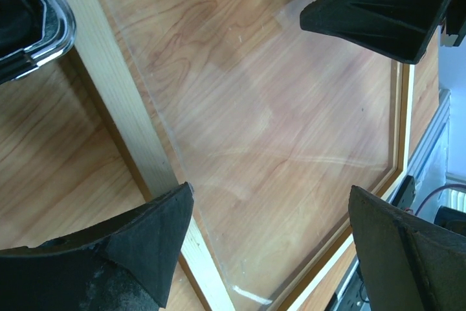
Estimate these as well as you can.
Query: lateral offset of the pane seen at (x=270, y=93) from the gripper fingers? [meters] Format: JSON Positive means right.
Result: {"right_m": 0.001}
Query: If we only count the gripper's forward direction, how far is the pane seen at (x=270, y=93) from the fingertips? [meters] Format: JSON
Result: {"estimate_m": 0.086}
